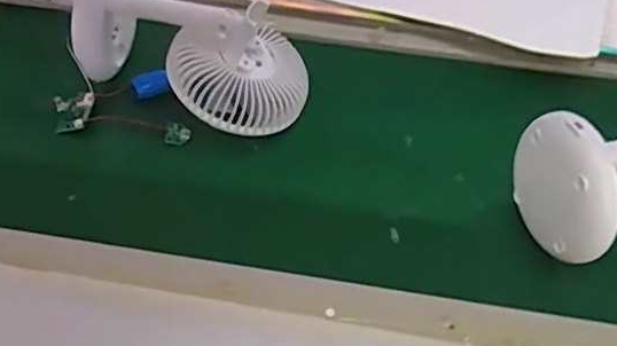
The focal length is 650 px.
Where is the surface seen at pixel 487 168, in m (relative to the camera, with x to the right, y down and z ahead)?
(0.158, -0.003, 0.594)

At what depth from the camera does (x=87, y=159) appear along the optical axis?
598mm

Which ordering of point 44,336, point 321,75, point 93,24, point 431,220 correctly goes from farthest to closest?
1. point 321,75
2. point 93,24
3. point 431,220
4. point 44,336

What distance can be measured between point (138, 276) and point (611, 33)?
54.2cm

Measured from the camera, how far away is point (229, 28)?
0.569 m

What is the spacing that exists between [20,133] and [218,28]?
0.215m

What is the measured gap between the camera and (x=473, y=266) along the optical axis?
54.9 centimetres

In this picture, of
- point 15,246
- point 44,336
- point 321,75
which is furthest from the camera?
point 321,75

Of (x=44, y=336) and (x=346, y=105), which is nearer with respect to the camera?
(x=44, y=336)

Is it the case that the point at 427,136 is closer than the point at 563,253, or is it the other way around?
the point at 563,253

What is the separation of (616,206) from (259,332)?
25.5 cm

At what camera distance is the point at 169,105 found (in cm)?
64.0

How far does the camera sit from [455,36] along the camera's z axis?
0.687m

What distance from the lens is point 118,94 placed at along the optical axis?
622 mm

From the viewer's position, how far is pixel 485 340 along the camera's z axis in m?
0.459

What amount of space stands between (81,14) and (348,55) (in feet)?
0.873

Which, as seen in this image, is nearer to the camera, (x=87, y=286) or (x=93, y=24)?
(x=87, y=286)

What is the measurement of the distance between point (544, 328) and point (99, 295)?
0.317 metres

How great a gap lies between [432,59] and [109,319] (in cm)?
41.0

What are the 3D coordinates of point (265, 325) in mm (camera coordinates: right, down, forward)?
(-30, 106, 446)

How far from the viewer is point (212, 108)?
22.47 inches

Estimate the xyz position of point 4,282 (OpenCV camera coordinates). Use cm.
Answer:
(-22.4, 8.0, 46.3)

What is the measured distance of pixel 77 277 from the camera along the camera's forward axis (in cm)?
47.3
